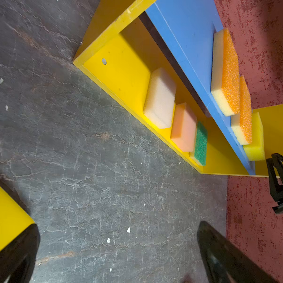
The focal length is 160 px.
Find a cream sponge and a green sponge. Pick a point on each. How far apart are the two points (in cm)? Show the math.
Cream sponge: at (160, 97), depth ≈ 33.6 cm
Green sponge: at (200, 143), depth ≈ 48.2 cm
Offset across the image ≈ 18.6 cm
Depth offset = 48.2 − 33.6 = 14.6 cm
Total distance = √(offset across the image² + depth offset²) = √(18.6² + 14.6²) = 23.6 cm
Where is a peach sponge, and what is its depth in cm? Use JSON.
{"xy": [183, 127], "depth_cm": 39.2}
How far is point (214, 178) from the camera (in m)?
0.626
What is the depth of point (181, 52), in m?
0.177
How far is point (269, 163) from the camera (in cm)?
36.3
